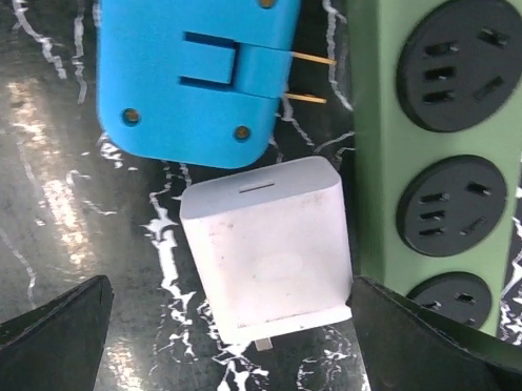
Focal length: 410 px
I want to know the distance between the gripper fingertips and the white adapter. Reply in plain English.
=> The white adapter is 2.9 centimetres away.
